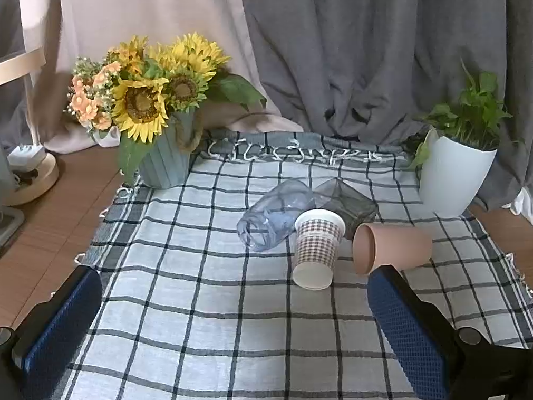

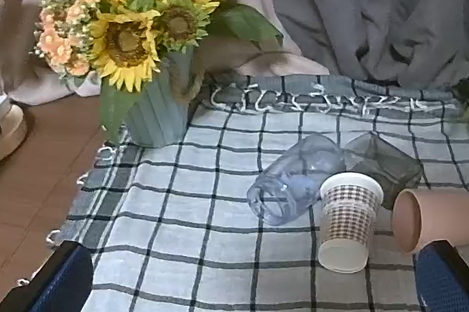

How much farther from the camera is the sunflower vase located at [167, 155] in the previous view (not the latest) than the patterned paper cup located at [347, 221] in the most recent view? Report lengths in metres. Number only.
0.171
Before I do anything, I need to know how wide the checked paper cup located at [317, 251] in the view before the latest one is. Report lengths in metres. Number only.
0.058
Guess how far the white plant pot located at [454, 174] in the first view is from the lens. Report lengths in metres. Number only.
0.458
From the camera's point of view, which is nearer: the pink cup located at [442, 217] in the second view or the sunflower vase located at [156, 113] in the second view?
pink cup
